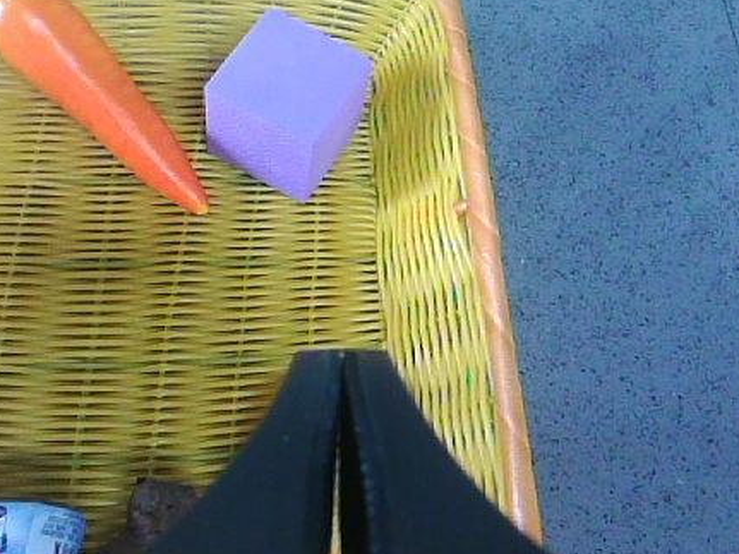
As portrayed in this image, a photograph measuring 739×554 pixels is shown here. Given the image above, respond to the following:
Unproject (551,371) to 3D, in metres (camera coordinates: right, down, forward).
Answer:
(0.091, 0.047, 0.433)

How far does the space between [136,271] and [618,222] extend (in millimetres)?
263

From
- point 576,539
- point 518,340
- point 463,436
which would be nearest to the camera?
point 463,436

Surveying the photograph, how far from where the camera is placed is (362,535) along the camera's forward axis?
3.24 inches

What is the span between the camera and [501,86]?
1.640ft

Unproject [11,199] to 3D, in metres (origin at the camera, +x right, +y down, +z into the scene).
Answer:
(-0.174, -0.037, 0.405)

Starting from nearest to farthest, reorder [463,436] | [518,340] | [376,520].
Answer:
[376,520] < [463,436] < [518,340]

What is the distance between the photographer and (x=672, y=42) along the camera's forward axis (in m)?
0.54

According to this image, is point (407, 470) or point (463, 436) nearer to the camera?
point (407, 470)

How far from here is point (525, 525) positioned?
32.9cm

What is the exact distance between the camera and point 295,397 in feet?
0.32

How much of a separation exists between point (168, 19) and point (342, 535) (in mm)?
384

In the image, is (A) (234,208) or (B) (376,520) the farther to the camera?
(A) (234,208)

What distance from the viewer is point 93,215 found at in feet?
1.35

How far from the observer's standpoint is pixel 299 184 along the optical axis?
1.359 feet

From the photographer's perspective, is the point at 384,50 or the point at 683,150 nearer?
the point at 384,50

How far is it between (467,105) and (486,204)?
0.06 m

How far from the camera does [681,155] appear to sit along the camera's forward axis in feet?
1.66

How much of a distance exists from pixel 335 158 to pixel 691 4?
0.29 meters

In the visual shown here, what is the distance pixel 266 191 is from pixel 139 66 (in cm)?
9.7

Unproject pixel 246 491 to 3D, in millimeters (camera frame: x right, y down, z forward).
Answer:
(-11, 19, 79)

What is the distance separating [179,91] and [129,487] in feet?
0.67

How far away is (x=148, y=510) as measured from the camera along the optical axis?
1.088ft
